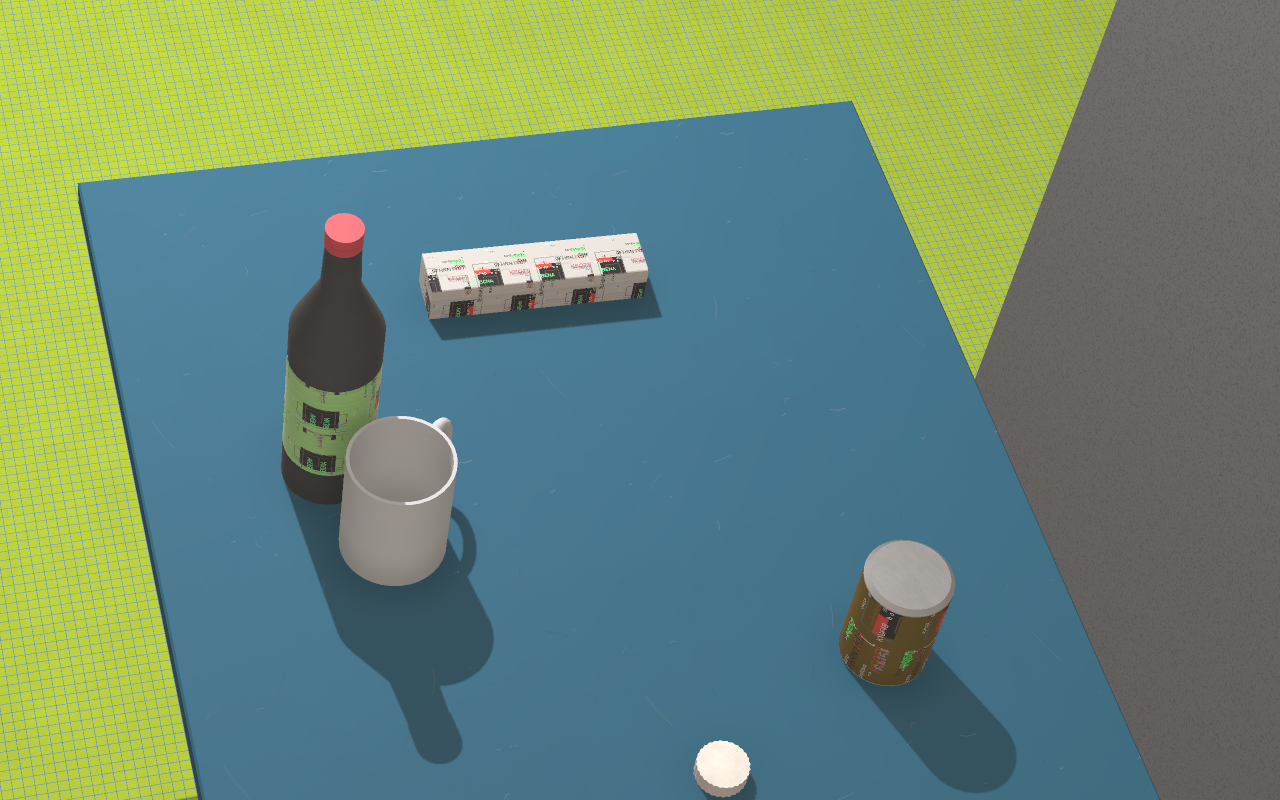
- Tell me the distance between the camera and the box near 532,275.
[A] 1.12 m
[B] 2.34 m
- B
- is the spot at pixel 615,295 further away than 3 m from cam
[A] Yes
[B] No
- B
- Looking at this photo, what's the depth of the bottle near 331,367?
[A] 2.06 m
[B] 1.01 m
- A
- Is the spot at pixel 926,598 in excess of 4 m from the lens?
[A] Yes
[B] No
- B
- Camera-to-can near 896,612 range?
[A] 2.08 m
[B] 0.61 m
[C] 3.85 m
[D] 1.13 m
- A
- please estimate depth for the cap near 721,768
[A] 2.08 m
[B] 4.00 m
- A
- Determine whether the spot at pixel 1068,136 or the spot at pixel 723,654 is closer to the camera.
[A] the spot at pixel 1068,136
[B] the spot at pixel 723,654
- B
- What is the true 3D distance from the cap near 721,768 to the bottle near 331,367?
[A] 0.63 m
[B] 0.30 m
[C] 0.44 m
- C
